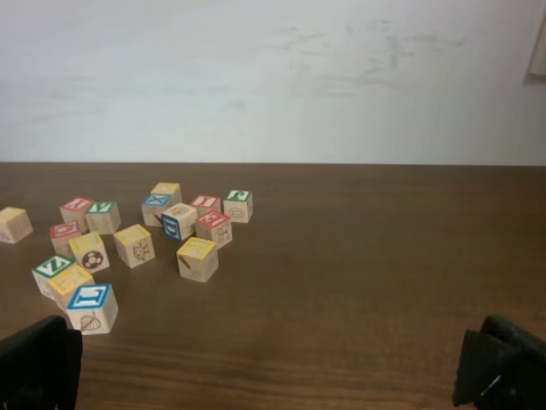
Operator: Which vertical line of a 3x3 composition grid lies farther from the yellow-faced cube at (134, 244): left or right?
Robot: Right.
Operator: Does the yellow-faced cube at (134, 244) lie within pixel columns width / 2 to width?
Robot: No.
